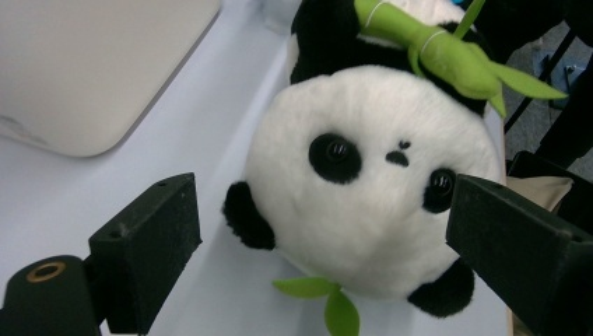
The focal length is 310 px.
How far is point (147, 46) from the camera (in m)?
0.250
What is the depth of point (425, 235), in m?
0.134
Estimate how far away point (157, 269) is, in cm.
7.3
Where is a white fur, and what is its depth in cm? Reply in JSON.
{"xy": [358, 234], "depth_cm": 13.0}
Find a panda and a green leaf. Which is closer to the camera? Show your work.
Panda: at (369, 136), depth ~ 13.2 cm
Green leaf: at (343, 319), depth ~ 15.6 cm
Compare the depths: 13.2 < 15.6
Closer: panda
